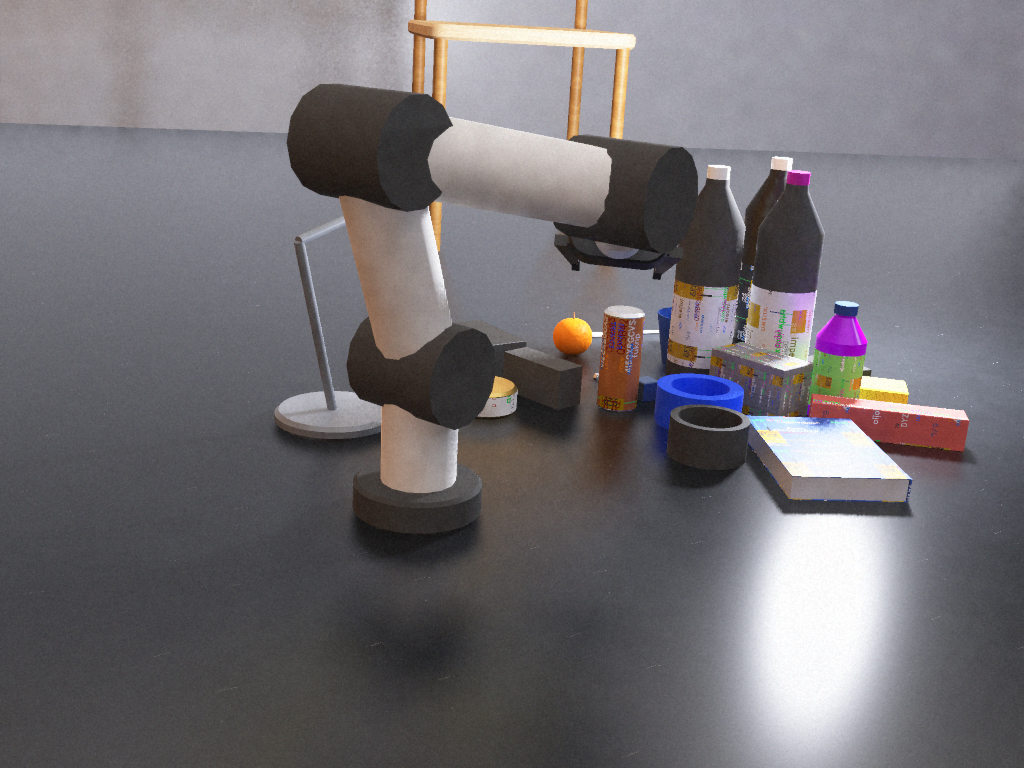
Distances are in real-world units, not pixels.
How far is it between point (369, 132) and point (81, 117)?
12.181 feet

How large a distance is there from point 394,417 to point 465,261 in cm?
128.5

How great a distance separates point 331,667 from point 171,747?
0.146 m

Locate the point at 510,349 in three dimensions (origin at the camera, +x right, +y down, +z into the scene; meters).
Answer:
(-0.002, -0.049, 1.652)

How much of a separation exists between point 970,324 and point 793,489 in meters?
1.008

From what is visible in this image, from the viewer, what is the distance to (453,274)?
7.477 feet

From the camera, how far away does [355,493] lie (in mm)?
1177

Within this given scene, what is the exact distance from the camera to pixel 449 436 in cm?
116.4

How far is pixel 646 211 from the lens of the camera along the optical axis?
1.073 m

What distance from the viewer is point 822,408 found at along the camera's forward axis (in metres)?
1.492

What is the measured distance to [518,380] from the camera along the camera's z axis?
1585mm

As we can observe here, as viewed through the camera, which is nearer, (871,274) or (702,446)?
(702,446)

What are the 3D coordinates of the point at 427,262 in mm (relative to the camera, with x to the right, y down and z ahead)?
(-77, -111, 1076)

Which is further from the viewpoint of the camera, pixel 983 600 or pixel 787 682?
pixel 983 600

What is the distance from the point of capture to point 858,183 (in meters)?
3.973

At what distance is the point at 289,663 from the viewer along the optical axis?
91.9cm

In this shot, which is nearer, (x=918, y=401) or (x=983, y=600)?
(x=983, y=600)
